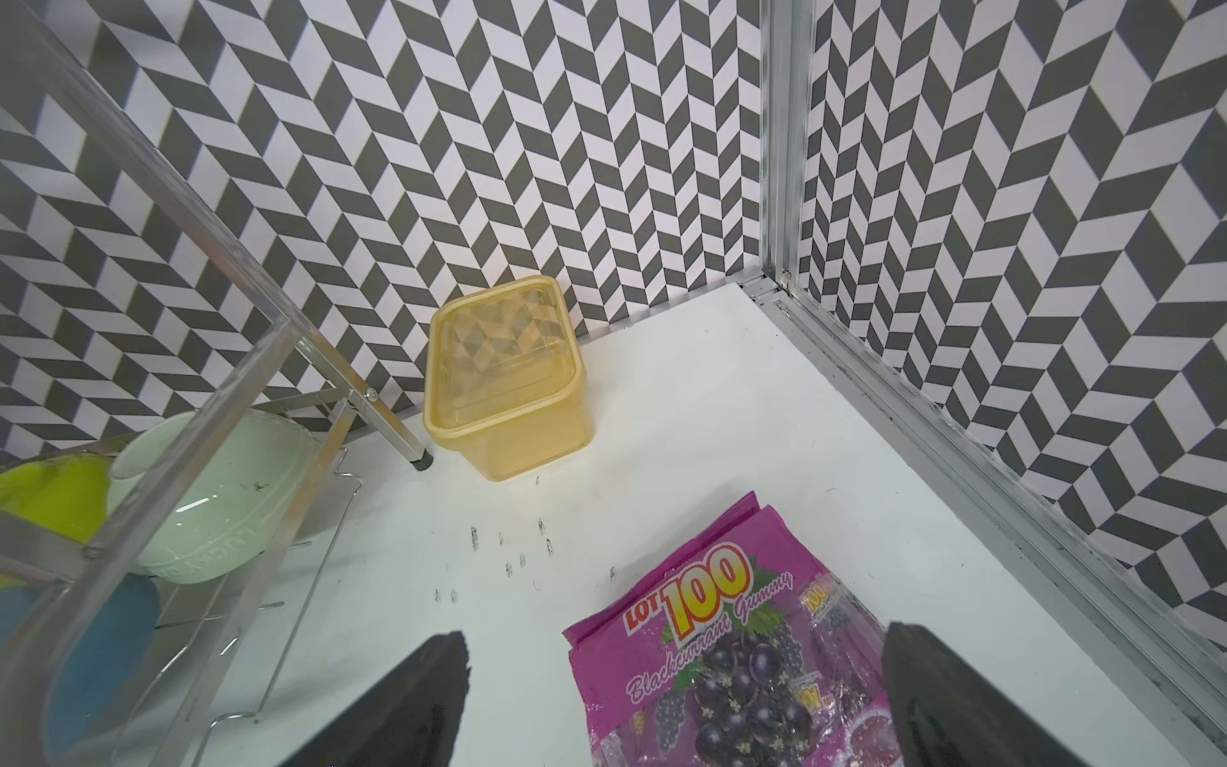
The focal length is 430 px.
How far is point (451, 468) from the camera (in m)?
0.364
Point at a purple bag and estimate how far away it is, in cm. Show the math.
Pixel: (726, 666)
Edges: (572, 664), (875, 622)
Span in pixels = √((875 − 572)² + (664 − 622)²) = 306 px
Physical span ≈ 14.4 cm
Distance from the camera = focal length × physical span / span in pixels = 430 × 14.4 / 306 = 20.2 cm
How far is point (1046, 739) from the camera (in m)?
0.060
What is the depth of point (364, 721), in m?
0.066
